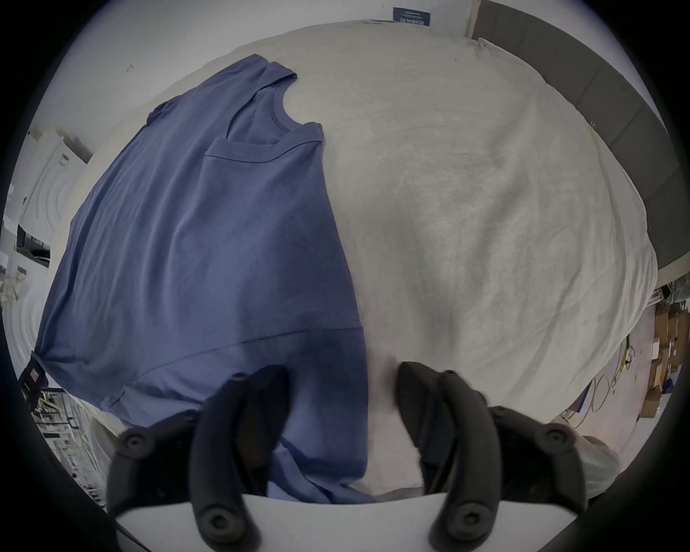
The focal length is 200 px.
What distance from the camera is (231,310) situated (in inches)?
4.40

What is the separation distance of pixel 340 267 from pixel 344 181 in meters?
0.07

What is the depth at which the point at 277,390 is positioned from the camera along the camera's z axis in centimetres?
9.2

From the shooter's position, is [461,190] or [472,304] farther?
[461,190]

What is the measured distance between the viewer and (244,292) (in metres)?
0.11

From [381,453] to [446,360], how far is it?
73mm

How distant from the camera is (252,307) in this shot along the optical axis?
11.2cm

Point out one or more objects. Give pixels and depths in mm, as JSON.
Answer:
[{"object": "shirt", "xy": [194, 231], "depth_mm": 124}]

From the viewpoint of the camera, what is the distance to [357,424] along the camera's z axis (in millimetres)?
98

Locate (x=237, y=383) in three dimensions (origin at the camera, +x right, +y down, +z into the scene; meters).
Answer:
(-0.049, 0.048, 0.076)

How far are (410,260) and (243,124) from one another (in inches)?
8.63

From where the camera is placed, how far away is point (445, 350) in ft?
0.35

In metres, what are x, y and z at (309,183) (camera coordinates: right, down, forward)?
(-0.025, -0.066, 0.133)

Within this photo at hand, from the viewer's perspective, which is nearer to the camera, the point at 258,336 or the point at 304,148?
the point at 258,336

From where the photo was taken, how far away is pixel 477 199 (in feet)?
0.43

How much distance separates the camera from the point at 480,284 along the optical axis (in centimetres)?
11.4

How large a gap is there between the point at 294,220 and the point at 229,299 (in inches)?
2.54
